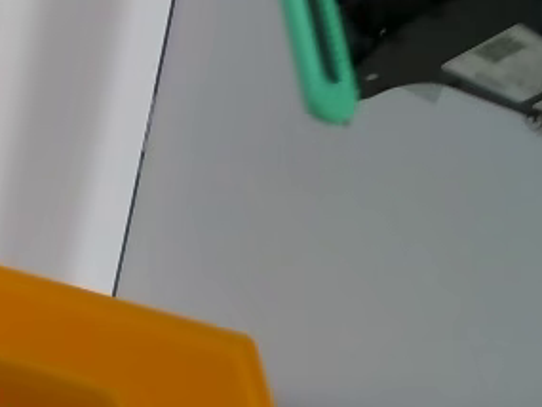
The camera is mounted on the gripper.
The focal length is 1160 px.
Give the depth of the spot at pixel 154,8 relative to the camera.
867 millimetres
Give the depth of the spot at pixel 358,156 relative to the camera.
853 millimetres
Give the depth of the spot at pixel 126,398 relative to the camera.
530 millimetres
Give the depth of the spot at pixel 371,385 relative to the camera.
855 millimetres
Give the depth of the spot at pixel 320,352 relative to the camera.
865 millimetres
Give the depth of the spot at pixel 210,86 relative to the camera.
882 millimetres
